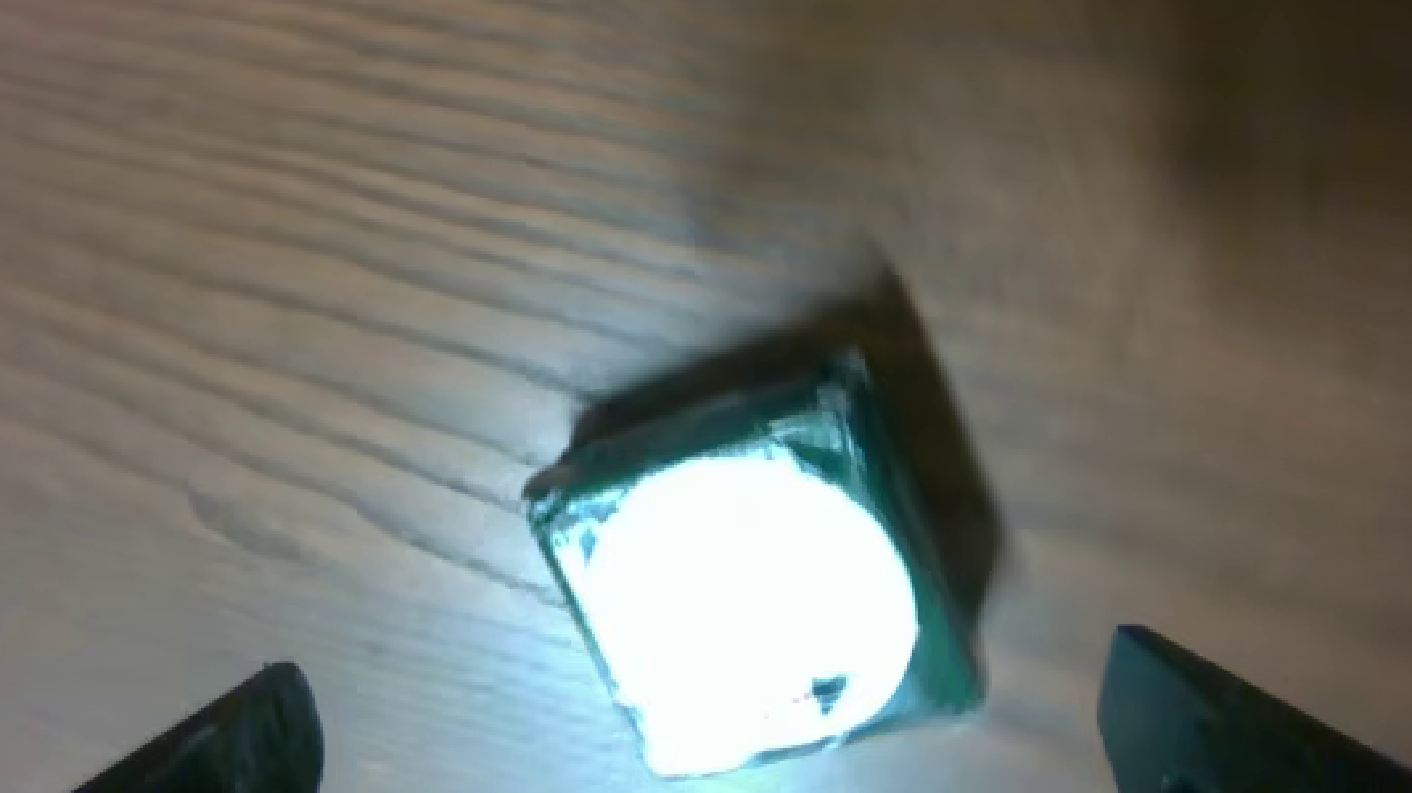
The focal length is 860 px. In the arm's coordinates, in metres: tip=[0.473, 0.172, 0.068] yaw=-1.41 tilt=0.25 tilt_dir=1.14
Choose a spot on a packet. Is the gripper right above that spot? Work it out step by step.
Packet: pixel (749, 572)
Going straight down, the gripper lands at: (750, 539)
Error right in the image ≈ 0.000 m
Error up in the image ≈ -0.006 m
Image right, in the arm's axes = (cos(yaw), sin(yaw)) = (cos(-1.41), sin(-1.41)) = (0.160, -0.987)
Image up, in the arm's axes = (-sin(yaw), cos(yaw)) = (0.987, 0.160)
Move = error right · image right + error up · image up = 0.000 · (0.160, -0.987) + (-0.006) · (0.987, 0.160) = (-0.006, -0.001) m
Goal = tip + move = (0.473, 0.172) + (-0.006, -0.001) = (0.467, 0.171) m
Length of the move = √((-0.006)² + (-0.001)²) = 0.006 m
Lined up (within 0.02 m)? 0.006 < 0.02, so yes
